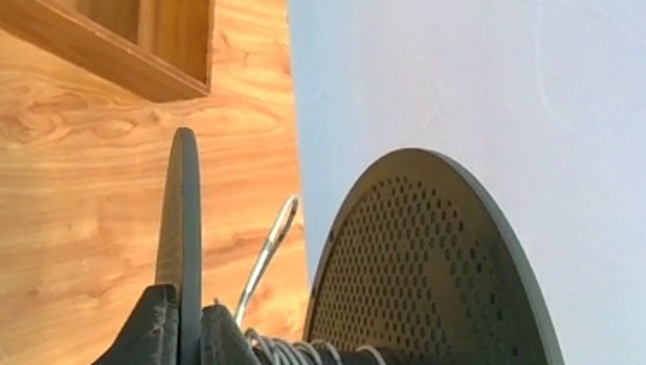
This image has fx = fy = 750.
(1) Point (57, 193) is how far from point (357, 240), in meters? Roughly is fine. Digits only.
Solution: 0.28
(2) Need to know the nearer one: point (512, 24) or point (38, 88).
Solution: point (38, 88)
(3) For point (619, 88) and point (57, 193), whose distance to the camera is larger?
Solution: point (619, 88)
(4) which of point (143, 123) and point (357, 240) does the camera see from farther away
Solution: point (143, 123)
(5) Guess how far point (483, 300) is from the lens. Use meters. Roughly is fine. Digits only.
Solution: 0.17
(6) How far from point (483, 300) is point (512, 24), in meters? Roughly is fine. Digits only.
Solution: 0.67
